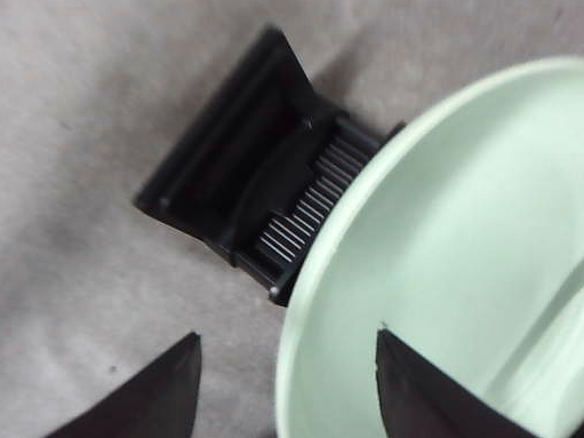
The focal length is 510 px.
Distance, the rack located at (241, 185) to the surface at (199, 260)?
6.5cm
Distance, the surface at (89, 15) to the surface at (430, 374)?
39.0cm
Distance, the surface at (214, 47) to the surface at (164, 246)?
14.2cm
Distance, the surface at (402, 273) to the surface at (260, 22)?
22.9cm
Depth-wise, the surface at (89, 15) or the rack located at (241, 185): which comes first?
the rack located at (241, 185)
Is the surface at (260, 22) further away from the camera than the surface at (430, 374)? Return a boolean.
true
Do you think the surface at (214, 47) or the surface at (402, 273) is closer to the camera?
the surface at (402, 273)
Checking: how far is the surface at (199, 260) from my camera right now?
32.7cm
